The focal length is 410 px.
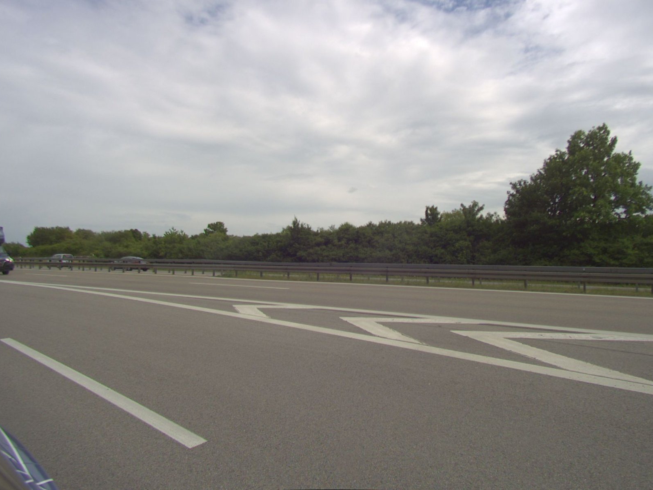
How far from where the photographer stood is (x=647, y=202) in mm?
31295

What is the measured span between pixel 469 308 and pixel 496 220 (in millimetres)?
30201

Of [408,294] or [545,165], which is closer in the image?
[408,294]

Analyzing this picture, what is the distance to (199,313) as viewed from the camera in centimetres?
965

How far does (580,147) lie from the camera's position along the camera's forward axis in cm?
3347

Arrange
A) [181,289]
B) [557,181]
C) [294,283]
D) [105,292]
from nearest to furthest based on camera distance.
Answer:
[105,292] → [181,289] → [294,283] → [557,181]

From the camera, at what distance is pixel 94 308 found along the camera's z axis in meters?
10.9

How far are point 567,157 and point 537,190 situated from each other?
10.7 ft

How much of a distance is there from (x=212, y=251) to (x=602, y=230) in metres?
43.0

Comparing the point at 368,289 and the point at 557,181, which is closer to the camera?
the point at 368,289

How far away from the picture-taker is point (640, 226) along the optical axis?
30770 mm

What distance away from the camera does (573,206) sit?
104 feet

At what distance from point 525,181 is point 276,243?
2785cm

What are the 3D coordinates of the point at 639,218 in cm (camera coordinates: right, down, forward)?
(2358, -191, 3019)

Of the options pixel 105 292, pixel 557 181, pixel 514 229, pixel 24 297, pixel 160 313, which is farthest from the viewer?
pixel 514 229

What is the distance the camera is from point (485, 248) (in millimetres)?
35757

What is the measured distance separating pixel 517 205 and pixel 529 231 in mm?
2753

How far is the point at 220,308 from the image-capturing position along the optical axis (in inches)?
420

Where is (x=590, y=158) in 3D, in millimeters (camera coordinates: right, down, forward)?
(20425, -6508, 31069)

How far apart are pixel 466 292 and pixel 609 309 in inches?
209

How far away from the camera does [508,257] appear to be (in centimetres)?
3372

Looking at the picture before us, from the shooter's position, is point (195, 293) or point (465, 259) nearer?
point (195, 293)

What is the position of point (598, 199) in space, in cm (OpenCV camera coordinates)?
(2240, -367, 3308)
